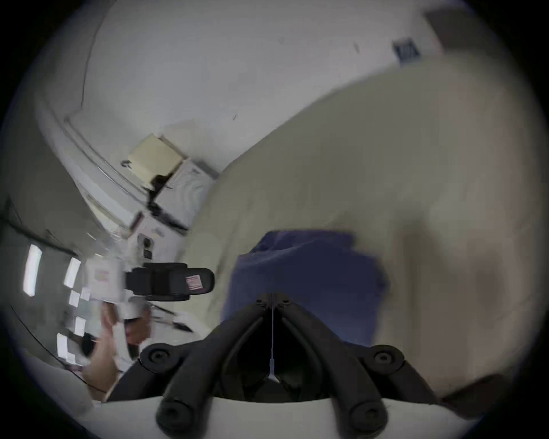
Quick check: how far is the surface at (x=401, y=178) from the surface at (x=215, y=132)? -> 141 cm
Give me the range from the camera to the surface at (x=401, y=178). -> 15 cm
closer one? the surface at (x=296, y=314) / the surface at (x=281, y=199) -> The surface at (x=296, y=314)
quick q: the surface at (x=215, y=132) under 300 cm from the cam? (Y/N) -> Y
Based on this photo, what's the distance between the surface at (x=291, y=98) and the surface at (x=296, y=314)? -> 117 cm
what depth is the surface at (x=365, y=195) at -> 19 cm
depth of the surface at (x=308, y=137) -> 40 cm
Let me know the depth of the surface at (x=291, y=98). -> 87 cm
